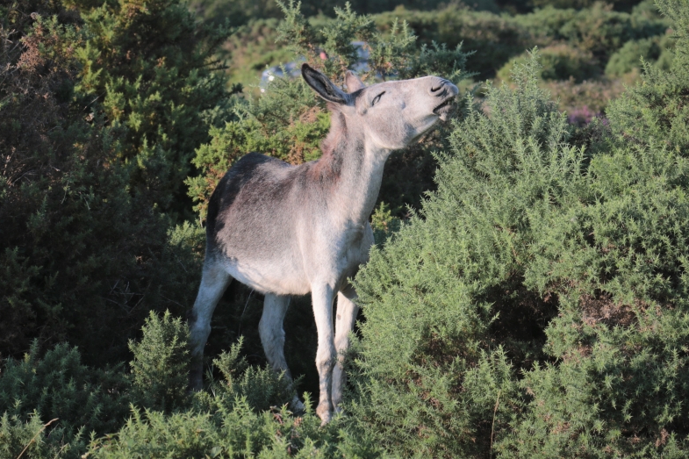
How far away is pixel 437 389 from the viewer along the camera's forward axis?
41.7 feet

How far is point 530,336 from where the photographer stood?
1351 cm

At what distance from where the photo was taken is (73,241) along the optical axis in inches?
627

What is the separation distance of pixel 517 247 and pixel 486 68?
64300 mm

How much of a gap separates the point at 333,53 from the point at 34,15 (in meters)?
5.22

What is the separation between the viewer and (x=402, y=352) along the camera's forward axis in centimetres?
1314

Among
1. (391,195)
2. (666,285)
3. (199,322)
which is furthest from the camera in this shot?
(391,195)

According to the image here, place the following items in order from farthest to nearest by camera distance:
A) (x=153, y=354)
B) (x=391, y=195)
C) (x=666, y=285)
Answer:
(x=391, y=195) → (x=153, y=354) → (x=666, y=285)

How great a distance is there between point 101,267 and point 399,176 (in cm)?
644

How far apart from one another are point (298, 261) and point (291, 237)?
25cm

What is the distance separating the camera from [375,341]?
13840 millimetres

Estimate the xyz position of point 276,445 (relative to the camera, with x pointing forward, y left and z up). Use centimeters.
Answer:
(868, 33, -105)

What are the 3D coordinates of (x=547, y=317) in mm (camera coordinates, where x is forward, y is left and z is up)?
(13294, -1506, -652)

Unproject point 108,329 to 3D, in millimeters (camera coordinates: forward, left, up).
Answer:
(16699, 2199, -932)

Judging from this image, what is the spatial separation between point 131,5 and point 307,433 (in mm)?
16203

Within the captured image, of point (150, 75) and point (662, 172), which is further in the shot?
point (150, 75)

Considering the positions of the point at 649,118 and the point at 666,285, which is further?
the point at 649,118

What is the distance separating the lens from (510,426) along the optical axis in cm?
1258

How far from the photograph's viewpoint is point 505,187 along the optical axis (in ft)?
45.8

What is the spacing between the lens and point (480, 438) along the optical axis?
12928 mm

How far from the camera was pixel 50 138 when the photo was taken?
16.3 metres

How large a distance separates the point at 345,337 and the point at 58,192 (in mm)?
2892
